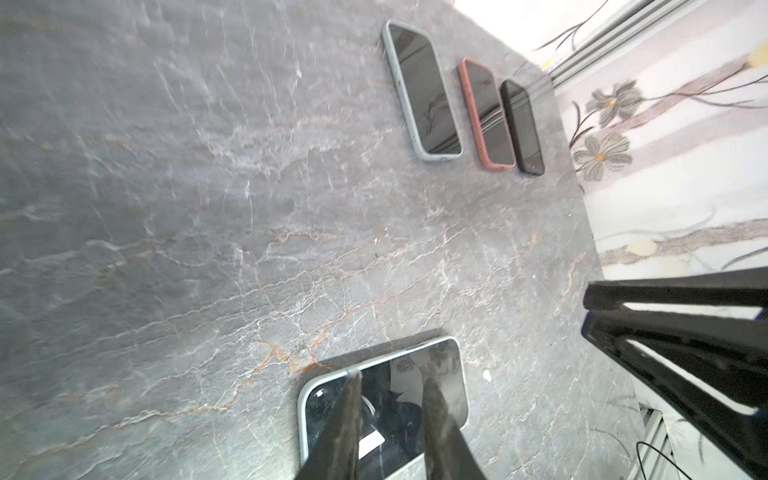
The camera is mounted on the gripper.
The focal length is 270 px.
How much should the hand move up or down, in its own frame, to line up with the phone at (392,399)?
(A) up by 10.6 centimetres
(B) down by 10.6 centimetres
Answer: B
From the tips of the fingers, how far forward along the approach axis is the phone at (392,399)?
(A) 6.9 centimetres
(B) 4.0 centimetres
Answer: A
